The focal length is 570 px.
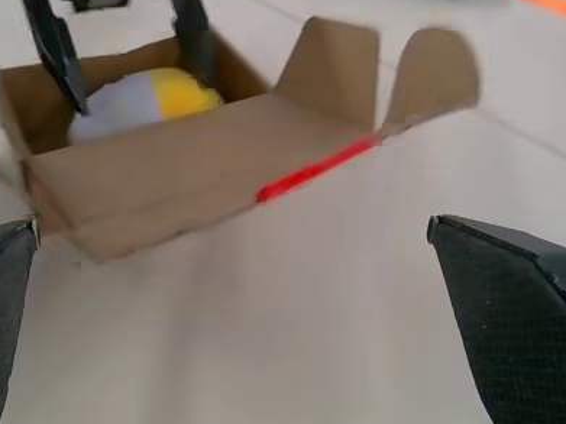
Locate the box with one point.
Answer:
(190, 157)

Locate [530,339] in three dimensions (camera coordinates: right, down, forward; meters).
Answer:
(0.031, 0.016, 0.077)

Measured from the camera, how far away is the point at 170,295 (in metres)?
0.281

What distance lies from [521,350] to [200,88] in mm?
282

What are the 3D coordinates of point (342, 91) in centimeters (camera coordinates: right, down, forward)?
(3.1, -6.6, 31.2)

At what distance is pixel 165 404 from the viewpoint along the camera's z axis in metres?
0.241

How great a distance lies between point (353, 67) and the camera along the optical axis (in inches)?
11.95

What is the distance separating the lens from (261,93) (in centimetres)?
34.7

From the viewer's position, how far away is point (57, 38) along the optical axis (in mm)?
278

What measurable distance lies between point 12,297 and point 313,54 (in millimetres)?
257

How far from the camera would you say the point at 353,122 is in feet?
1.028

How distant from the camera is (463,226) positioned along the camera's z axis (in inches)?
3.81

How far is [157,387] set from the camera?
0.809ft
